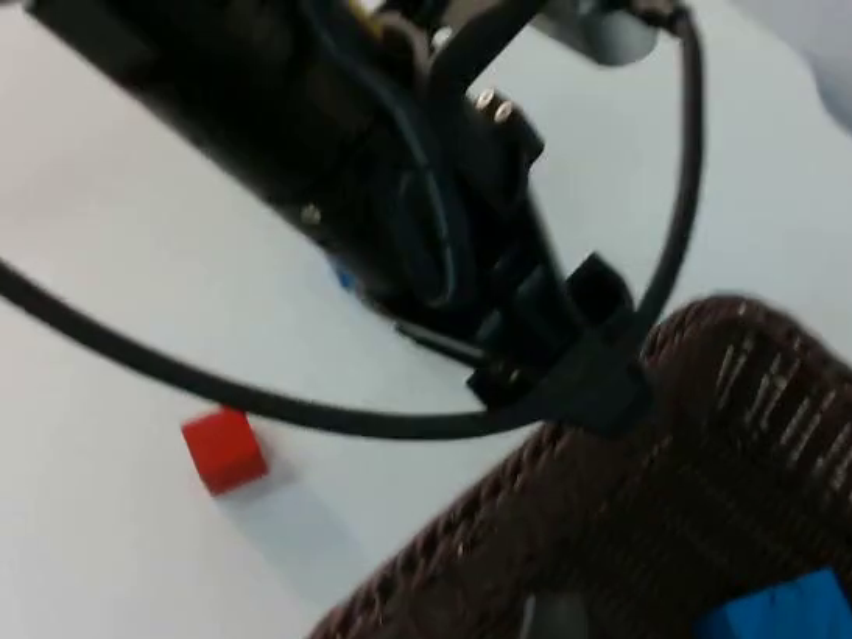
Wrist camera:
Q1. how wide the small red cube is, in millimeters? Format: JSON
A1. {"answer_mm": 29}

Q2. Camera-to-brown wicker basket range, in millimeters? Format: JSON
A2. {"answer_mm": 467}

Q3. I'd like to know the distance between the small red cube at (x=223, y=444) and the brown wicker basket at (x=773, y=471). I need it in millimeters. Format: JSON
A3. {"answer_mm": 264}

